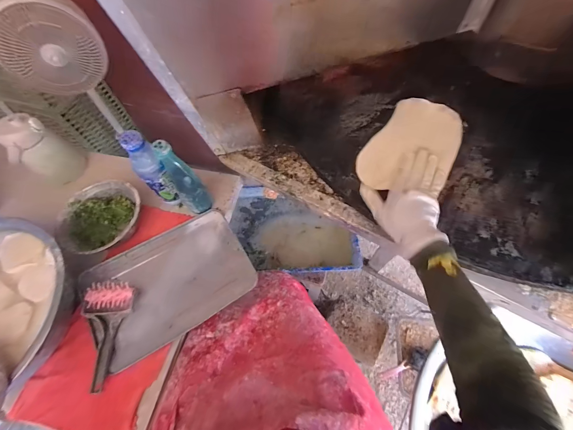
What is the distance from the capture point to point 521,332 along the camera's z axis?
73.5 centimetres

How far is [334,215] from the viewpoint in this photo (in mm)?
559

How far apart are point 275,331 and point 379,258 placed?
2.092 ft

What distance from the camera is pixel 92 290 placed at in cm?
54.1

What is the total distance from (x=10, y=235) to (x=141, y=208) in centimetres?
25.4

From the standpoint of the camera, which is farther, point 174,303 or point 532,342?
point 532,342

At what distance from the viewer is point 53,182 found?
0.77 meters

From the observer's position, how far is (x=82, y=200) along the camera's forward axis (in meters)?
0.65

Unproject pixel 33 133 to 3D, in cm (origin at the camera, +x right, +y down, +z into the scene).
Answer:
(-59.2, -19.1, 62.7)

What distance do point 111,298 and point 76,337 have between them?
0.11 meters

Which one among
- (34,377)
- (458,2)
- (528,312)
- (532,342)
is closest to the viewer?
(458,2)

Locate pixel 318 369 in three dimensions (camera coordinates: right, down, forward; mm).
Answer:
(58, 279, 484)

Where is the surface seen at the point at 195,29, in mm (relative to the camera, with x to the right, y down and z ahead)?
(-135, -275, 397)

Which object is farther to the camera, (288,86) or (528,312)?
(288,86)

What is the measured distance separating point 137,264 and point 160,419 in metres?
0.31

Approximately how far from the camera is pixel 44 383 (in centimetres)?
51.2

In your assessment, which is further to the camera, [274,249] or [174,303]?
[274,249]

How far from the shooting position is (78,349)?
53.4cm

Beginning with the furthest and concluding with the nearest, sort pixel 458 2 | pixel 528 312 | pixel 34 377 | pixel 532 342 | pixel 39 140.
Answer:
pixel 532 342 > pixel 39 140 > pixel 34 377 > pixel 528 312 > pixel 458 2

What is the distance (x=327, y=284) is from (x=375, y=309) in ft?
0.82

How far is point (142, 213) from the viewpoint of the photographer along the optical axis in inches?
26.33

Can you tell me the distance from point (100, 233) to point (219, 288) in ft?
1.16

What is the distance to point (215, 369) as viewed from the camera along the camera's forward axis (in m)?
0.51
